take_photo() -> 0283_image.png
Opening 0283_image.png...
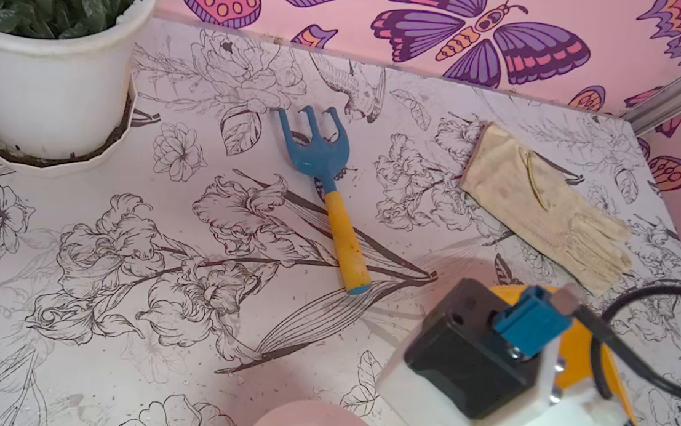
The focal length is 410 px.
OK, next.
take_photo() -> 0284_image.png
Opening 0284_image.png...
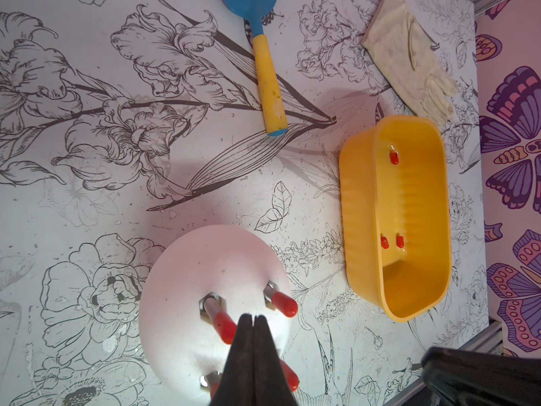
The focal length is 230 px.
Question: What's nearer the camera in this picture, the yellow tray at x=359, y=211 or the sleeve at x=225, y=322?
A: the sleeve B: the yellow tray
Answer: A

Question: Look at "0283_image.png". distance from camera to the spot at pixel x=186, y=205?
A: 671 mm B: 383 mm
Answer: B

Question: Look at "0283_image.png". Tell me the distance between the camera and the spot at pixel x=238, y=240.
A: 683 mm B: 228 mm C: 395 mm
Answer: C

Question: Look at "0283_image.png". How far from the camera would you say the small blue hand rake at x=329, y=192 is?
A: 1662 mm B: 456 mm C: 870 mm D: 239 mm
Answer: B

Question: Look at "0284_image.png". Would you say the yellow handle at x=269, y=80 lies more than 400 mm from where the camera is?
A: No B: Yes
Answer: A

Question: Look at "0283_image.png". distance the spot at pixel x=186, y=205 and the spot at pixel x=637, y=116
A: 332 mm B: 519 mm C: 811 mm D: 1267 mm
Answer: C

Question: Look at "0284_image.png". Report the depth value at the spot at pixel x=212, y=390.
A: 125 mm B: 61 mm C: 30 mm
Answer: A

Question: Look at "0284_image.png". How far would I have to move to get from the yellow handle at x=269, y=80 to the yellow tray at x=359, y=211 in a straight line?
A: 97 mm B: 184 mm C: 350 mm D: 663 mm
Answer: B

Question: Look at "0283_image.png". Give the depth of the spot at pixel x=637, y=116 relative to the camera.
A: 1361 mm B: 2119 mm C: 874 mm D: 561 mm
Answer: C

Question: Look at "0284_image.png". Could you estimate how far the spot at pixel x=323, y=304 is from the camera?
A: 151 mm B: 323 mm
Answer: B

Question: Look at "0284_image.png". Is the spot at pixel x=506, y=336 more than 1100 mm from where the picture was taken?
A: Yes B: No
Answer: B

